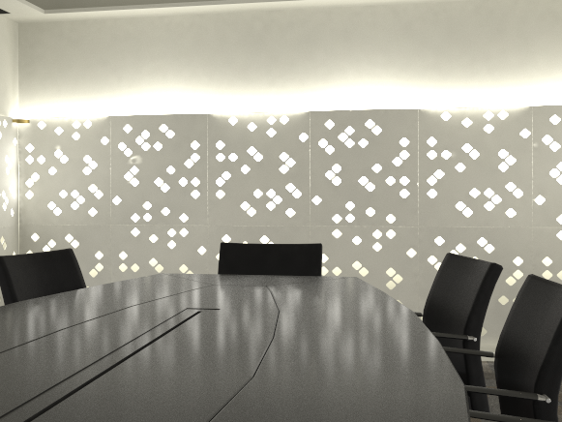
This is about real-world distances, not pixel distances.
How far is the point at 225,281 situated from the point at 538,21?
2.81 metres

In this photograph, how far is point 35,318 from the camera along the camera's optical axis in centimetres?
208

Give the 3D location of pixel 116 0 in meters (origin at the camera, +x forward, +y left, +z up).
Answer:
(5.18, 1.01, 1.29)

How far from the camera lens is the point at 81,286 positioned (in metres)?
3.09

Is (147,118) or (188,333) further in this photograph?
(147,118)

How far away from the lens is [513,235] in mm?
4769

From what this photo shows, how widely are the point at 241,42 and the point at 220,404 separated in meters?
4.02

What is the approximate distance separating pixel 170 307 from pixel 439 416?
1188 millimetres

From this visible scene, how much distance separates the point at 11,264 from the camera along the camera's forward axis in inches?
110

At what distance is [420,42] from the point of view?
495 centimetres

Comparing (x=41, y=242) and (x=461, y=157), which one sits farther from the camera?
(x=41, y=242)

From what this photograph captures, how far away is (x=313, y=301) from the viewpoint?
2.45 m

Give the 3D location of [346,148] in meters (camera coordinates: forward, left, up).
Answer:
(4.87, -0.37, 0.35)

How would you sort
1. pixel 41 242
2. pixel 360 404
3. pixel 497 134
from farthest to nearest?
pixel 41 242 > pixel 497 134 > pixel 360 404

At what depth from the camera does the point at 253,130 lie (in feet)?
16.3

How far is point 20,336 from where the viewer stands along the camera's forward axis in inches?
72.1

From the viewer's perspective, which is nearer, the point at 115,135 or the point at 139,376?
the point at 139,376

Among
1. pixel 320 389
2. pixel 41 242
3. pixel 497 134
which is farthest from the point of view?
pixel 41 242

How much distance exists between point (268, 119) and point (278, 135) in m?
0.19

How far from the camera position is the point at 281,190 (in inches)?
194

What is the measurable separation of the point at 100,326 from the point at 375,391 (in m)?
0.82

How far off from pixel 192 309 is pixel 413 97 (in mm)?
2998

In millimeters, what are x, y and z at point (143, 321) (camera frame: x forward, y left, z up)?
(2050, 331, -267)
